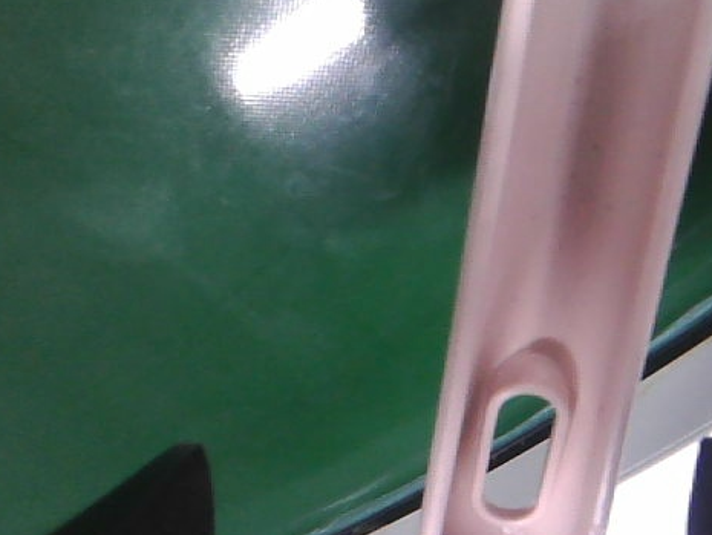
Q1. What's the distance from the claw tips to the handle?
A1. Measured from the fingertips, the handle is 6.9 centimetres away.

